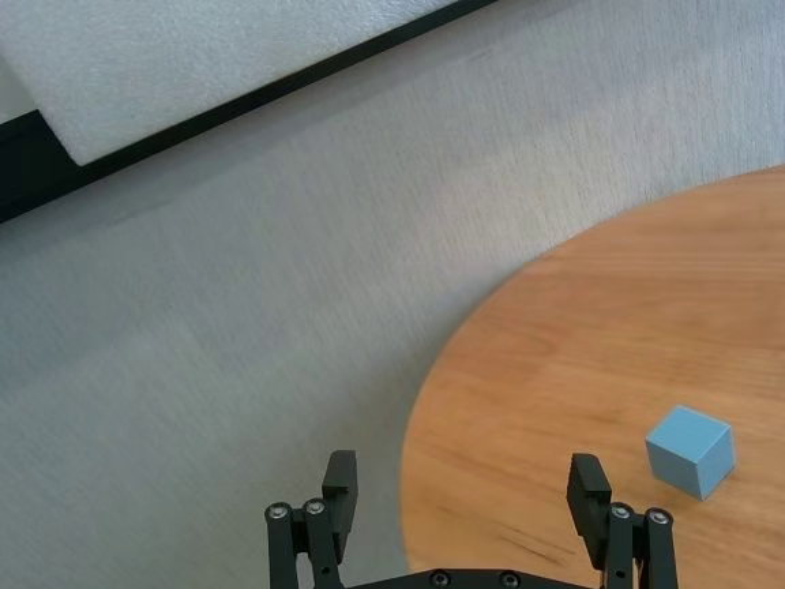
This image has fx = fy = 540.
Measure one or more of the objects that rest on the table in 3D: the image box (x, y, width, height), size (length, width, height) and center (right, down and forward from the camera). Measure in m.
light blue cube: [646, 405, 90, 95]; [0.034, 0.030, 0.031]; [0.157, 0.085, 0.264] m

